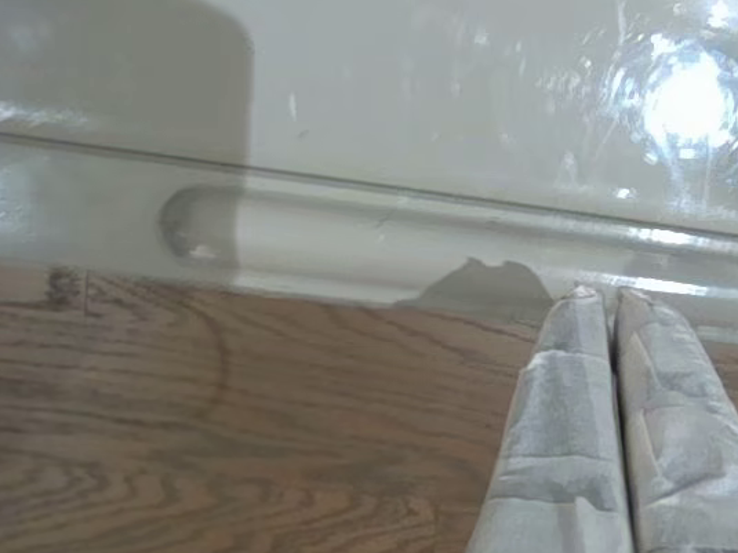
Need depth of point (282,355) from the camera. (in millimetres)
Roughly 763 mm.

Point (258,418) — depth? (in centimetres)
Around 77.0 cm.

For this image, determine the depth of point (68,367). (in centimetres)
It's roughly 76.7 cm from the lens.

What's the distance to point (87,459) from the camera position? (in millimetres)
Depth: 777 mm.

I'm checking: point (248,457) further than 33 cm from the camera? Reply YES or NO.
YES

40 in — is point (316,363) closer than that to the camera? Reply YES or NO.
YES

